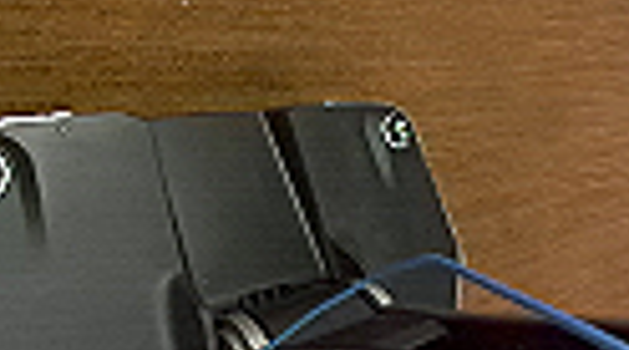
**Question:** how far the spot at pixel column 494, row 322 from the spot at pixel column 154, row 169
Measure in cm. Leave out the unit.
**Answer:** 35.8

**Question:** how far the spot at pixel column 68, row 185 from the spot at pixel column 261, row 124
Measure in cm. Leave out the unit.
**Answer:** 28.3

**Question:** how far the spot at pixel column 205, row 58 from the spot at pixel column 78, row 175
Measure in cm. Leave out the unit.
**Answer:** 35.4

